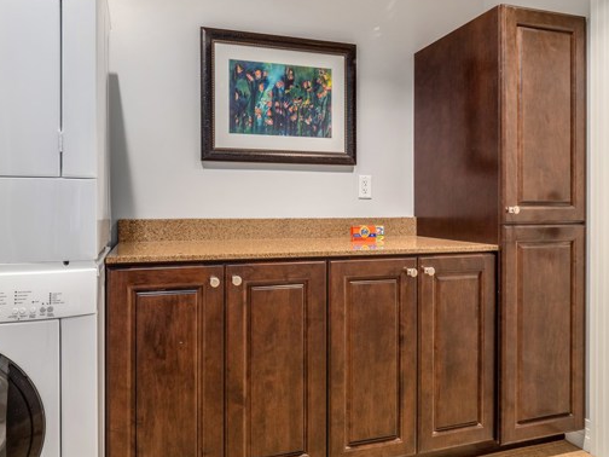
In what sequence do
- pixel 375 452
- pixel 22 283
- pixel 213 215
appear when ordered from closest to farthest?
pixel 22 283, pixel 375 452, pixel 213 215

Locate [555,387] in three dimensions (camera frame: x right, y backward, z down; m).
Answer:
(1.07, -1.98, 0.68)

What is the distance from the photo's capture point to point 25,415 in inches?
45.4

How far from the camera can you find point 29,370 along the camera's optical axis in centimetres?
114

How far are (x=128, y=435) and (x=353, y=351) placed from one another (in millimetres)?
829

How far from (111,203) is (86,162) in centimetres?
77

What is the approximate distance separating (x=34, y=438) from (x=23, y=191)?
0.68 metres

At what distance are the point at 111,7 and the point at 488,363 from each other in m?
2.25

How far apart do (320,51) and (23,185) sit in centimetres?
158

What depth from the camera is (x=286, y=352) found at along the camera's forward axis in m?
1.59

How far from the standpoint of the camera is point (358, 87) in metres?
2.33

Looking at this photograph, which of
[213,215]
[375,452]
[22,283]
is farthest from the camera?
[213,215]

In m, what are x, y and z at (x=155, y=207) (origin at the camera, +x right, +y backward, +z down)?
(-0.70, -1.99, -0.10)

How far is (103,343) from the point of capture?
4.44 ft

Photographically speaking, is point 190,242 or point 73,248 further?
point 190,242

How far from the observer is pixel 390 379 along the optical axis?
1736 mm

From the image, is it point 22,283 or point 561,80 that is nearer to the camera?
point 22,283

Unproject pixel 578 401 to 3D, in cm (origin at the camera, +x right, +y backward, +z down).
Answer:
(119, -203, 75)

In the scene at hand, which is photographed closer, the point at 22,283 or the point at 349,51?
the point at 22,283

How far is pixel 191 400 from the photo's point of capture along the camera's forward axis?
148cm

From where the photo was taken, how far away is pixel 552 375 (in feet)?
6.47

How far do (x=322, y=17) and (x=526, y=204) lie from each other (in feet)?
4.41

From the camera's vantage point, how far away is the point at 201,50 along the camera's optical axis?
2011mm
